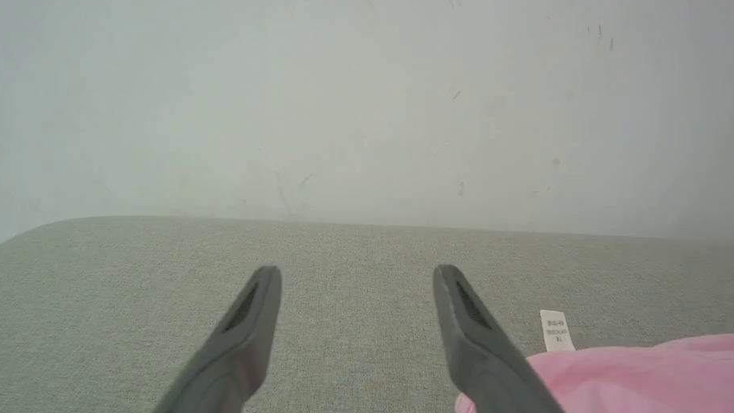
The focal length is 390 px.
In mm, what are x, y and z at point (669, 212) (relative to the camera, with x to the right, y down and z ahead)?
(461, 9, 581)

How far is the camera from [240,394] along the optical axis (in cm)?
7.7

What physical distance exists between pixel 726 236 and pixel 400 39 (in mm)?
597

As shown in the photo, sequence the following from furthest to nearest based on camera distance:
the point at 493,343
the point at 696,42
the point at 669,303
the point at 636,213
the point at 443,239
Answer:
the point at 636,213 → the point at 696,42 → the point at 443,239 → the point at 669,303 → the point at 493,343

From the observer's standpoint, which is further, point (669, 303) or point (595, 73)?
point (595, 73)

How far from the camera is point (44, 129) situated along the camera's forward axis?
21.57 inches

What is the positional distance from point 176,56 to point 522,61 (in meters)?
0.433

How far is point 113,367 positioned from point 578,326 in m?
0.317

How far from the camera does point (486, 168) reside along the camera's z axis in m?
0.556

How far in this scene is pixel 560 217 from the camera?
58.9cm

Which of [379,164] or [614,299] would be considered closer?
[614,299]

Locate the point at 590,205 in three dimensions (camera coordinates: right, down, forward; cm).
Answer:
(33.4, -0.2, 57.8)

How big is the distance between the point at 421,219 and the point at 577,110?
25.6cm

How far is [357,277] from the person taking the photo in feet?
1.096

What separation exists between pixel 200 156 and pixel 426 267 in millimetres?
379

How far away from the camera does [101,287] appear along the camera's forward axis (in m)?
0.320

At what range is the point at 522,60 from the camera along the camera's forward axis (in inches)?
19.11

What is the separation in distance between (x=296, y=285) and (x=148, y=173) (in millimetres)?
382

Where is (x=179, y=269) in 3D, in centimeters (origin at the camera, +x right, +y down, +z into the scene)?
(-16.3, 5.5, 34.4)

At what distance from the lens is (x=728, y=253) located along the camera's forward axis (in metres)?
0.400

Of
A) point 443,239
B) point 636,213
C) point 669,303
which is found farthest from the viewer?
point 636,213

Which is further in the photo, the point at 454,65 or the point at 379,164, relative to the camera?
the point at 379,164

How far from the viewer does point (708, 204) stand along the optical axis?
573mm
